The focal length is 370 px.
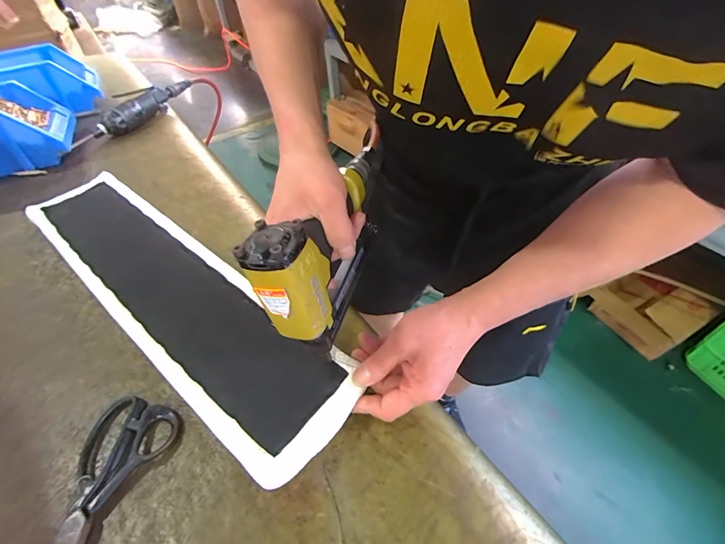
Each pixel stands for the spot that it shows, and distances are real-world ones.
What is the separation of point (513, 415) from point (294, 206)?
1.021 m

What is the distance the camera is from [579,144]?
0.885ft

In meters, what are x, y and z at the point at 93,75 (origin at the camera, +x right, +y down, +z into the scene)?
(-0.640, -0.466, 0.870)

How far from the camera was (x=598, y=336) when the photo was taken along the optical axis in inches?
47.57

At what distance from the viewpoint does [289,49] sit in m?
0.328

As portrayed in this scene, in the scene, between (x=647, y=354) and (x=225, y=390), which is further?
(x=647, y=354)

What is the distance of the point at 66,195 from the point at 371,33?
551mm

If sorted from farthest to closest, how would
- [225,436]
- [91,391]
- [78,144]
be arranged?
[78,144], [91,391], [225,436]

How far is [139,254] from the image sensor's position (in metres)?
0.472

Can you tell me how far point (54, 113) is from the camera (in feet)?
2.376

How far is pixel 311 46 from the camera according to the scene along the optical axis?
0.353 meters

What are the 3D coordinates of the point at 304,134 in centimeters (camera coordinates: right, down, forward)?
(-5.0, -11.7, 31.3)

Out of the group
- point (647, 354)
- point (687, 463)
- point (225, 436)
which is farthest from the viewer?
point (647, 354)

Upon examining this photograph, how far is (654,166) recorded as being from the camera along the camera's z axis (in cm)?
29.9

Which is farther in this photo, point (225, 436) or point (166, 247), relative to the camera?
point (166, 247)

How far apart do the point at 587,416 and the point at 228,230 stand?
109.5 centimetres

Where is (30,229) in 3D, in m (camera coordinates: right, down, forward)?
(-0.516, -0.066, 0.568)

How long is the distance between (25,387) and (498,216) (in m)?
0.571

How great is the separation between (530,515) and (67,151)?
35.48 inches

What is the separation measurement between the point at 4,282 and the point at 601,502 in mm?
1298

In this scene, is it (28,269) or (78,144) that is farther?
(78,144)

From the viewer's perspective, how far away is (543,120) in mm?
275

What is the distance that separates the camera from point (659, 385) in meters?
1.153
